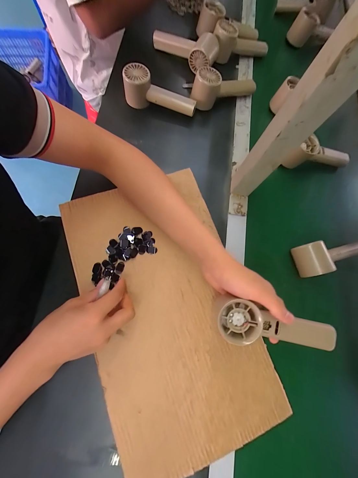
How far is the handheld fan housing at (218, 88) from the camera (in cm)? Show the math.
Endpoints: (192, 89), (255, 88)
Actual size ~ 15.9 cm
Apparent size = sqrt((255 - 192)**2 + (89 - 88)**2) = 63 px
Focal length ~ 190 px
Depth = focal length * actual size / apparent size = 190 * 15.9 / 63 = 48.0 cm
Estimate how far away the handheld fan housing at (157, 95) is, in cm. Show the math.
Endpoints: (123, 68), (191, 116)
Actual size ~ 19.1 cm
Apparent size = sqrt((191 - 123)**2 + (116 - 68)**2) = 83 px
Depth = focal length * actual size / apparent size = 190 * 19.1 / 83 = 43.7 cm
